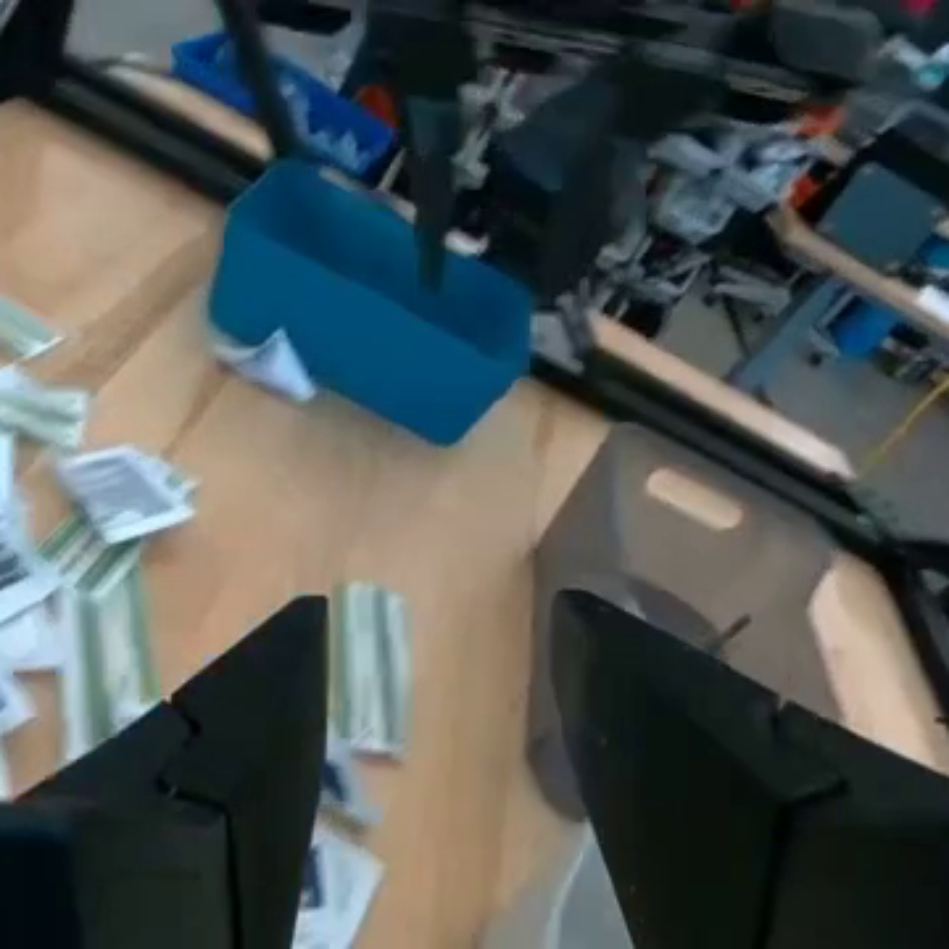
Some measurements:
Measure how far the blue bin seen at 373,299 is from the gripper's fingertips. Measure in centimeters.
36.4 centimetres
